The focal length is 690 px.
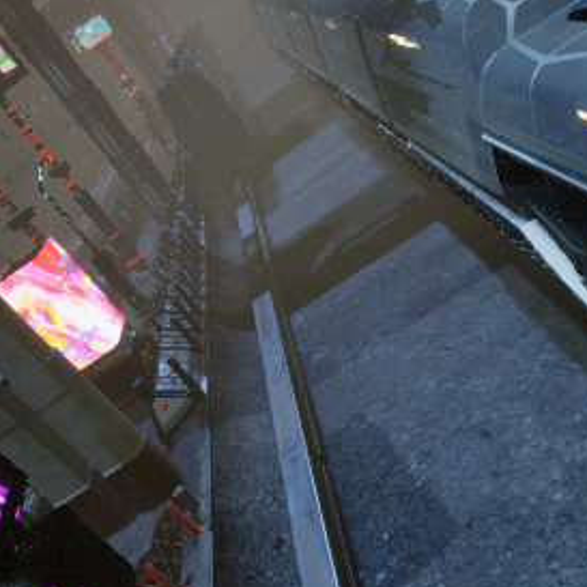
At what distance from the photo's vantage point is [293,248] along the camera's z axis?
24254mm

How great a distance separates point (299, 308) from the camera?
20.0 m

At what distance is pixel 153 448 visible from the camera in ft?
44.0

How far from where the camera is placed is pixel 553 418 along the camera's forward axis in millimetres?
10800

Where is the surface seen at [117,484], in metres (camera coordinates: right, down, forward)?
(-3.36, 3.76, 13.15)

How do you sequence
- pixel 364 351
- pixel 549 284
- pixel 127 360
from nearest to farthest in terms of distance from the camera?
pixel 549 284, pixel 364 351, pixel 127 360

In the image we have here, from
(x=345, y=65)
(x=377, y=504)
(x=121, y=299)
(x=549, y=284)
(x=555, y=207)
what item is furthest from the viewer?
(x=121, y=299)

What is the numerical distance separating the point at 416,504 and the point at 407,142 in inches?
360

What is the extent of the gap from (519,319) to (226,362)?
26.3 ft

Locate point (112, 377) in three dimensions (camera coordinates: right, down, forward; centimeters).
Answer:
(-462, 229, 1807)

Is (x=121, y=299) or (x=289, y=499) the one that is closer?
(x=289, y=499)

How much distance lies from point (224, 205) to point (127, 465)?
21379 mm

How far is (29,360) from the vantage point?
12.1m

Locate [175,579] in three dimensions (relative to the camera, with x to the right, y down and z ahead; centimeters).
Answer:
(-198, 489, 1131)

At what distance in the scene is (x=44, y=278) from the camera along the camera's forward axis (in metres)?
40.3

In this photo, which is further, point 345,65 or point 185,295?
point 345,65

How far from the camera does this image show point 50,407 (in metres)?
12.4

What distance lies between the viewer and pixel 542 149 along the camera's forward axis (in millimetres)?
7895

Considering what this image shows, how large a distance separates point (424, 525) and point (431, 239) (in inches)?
382

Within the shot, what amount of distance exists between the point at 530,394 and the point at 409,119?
25.2 ft

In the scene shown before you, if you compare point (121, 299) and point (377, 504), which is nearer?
point (377, 504)

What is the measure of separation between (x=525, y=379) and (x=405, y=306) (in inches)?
195

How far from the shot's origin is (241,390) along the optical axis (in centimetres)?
1705
